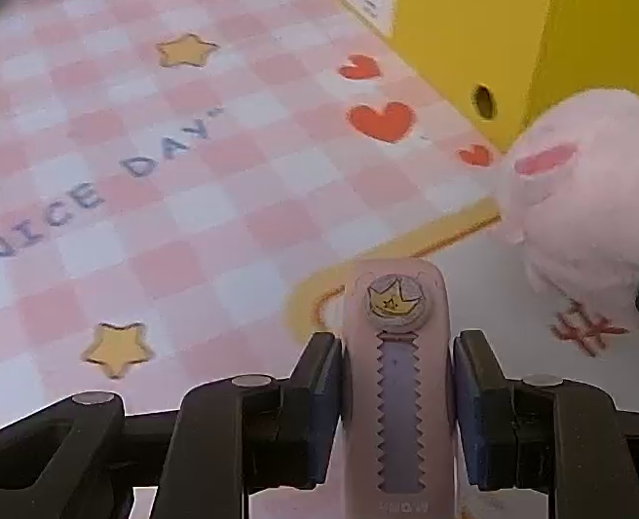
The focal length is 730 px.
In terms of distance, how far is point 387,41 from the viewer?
41.7 centimetres

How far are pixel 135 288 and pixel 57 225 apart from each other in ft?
0.180

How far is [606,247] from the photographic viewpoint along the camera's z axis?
17.8cm

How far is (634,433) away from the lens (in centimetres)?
9.0

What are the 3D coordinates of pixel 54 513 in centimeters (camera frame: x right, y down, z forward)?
(-2.9, 2.8, 7.1)

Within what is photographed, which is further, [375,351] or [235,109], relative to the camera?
[235,109]

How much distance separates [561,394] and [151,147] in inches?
11.40

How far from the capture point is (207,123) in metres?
0.366

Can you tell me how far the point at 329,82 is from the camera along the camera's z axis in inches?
15.42

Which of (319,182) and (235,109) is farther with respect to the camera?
(235,109)

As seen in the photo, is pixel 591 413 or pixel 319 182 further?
pixel 319 182

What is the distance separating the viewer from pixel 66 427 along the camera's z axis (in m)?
0.094

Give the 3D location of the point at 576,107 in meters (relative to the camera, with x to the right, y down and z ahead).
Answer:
(0.071, -0.042, 0.191)

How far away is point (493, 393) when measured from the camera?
10.8 cm

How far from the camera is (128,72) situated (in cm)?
39.5

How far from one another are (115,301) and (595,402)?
0.231 metres

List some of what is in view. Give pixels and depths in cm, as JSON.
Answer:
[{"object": "crown sticker", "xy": [397, 300], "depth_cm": 15.7}]

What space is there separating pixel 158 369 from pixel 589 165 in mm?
173
